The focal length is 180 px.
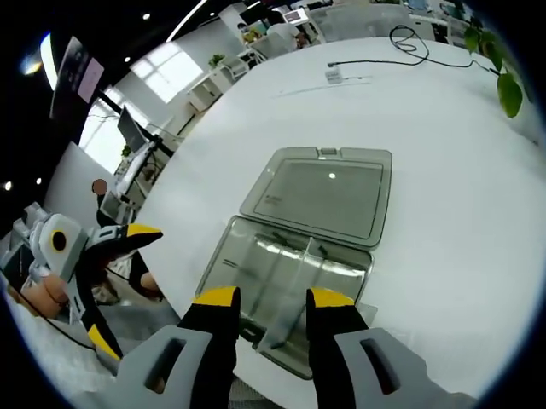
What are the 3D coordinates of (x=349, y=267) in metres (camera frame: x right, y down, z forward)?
(0.077, 0.060, 0.165)

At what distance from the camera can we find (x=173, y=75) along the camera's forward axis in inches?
132.13

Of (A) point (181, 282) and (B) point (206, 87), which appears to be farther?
(B) point (206, 87)

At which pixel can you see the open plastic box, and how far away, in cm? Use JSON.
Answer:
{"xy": [337, 265], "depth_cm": 17.3}

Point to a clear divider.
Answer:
(280, 328)

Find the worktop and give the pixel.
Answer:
(444, 180)

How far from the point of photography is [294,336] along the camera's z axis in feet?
0.503

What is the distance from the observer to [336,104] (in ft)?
0.999

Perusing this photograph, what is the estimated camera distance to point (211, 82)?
143.83 inches

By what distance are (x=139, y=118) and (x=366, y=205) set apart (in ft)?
16.873

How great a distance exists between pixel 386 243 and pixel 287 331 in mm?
136

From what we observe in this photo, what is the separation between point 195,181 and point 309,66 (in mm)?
548

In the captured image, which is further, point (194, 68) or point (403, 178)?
point (194, 68)

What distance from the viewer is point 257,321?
0.181m

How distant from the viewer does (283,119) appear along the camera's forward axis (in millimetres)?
362

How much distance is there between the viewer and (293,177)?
0.232 meters

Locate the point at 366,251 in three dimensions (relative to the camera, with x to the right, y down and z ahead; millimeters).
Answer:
(72, 34, 125)

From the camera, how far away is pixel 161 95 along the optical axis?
338.7 centimetres

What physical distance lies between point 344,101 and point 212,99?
4.892 metres

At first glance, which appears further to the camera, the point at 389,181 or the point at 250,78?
the point at 250,78
